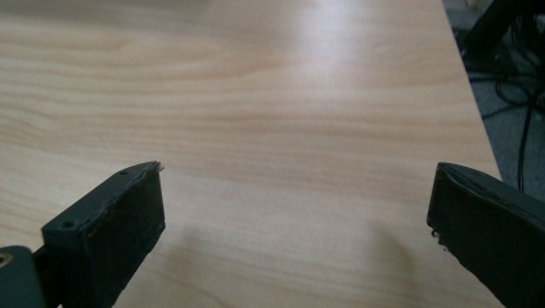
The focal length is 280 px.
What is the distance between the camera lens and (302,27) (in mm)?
184

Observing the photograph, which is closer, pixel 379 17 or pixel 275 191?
pixel 275 191

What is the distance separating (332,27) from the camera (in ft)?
0.604

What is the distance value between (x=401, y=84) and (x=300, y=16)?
0.085 meters

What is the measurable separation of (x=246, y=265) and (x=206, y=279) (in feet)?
0.049

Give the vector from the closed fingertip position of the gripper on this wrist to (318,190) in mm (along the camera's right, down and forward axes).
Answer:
(11, 9, 6)

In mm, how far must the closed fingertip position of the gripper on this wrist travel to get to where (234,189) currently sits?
27

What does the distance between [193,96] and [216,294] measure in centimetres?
9.7

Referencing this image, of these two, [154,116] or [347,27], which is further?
[347,27]

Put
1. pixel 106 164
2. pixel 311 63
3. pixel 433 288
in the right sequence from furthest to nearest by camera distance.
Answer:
pixel 311 63 > pixel 106 164 > pixel 433 288

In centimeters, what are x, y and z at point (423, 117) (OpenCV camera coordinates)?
(7.7, -1.9, 14.2)

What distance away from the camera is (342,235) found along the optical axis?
0.356 ft

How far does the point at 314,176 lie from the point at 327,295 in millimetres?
47

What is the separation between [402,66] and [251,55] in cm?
9.0

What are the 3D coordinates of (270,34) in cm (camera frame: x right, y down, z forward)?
(-0.1, -7.7, 17.9)

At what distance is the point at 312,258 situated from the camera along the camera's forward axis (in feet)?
0.339

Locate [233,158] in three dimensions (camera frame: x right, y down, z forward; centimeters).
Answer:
(-1.8, 0.2, 12.7)

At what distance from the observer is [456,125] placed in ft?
0.457

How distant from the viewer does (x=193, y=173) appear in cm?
12.3

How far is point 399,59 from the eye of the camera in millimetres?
167

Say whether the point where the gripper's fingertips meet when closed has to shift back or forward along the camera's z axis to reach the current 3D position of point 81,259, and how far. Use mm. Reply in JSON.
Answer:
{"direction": "back", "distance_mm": 57}

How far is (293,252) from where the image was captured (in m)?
0.105

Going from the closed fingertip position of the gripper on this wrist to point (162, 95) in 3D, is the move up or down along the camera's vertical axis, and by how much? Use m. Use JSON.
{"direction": "up", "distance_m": 0.038}

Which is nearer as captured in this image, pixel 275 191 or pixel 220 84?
pixel 275 191

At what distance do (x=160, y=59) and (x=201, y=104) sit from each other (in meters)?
0.046

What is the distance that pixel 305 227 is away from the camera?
0.110 m

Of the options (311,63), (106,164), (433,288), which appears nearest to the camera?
(433,288)
